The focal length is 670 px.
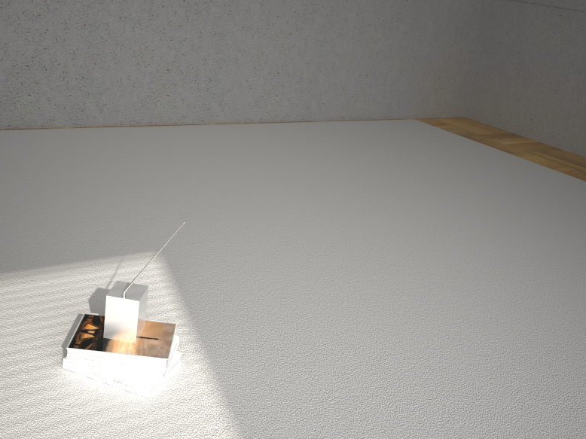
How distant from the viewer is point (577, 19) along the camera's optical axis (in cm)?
524

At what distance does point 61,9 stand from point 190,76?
939 millimetres

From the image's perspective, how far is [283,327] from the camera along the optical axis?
219 centimetres

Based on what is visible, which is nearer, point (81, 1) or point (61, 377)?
point (61, 377)

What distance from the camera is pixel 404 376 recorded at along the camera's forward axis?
6.70 ft

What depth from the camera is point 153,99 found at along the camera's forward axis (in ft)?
13.9

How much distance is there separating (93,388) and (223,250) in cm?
100

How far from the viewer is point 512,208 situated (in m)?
3.78

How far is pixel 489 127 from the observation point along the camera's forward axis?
5.90 m

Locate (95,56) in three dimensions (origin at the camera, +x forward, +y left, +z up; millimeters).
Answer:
(3889, 1173, 970)

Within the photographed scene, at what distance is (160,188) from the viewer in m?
3.22

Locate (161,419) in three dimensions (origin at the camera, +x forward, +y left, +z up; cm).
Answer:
(170, 33, -50)

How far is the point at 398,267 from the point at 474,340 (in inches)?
21.6

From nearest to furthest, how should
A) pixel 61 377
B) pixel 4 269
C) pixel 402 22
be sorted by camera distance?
pixel 61 377 < pixel 4 269 < pixel 402 22

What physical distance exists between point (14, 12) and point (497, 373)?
3026 mm

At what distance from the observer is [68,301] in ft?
7.02

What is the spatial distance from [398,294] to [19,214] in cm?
155

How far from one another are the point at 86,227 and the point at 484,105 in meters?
4.35

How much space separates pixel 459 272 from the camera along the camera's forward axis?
9.27ft

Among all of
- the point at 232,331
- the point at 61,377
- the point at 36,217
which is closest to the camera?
the point at 61,377

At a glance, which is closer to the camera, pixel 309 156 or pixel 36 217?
pixel 36 217

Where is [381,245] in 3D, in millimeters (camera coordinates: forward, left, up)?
(2972, -392, -116)
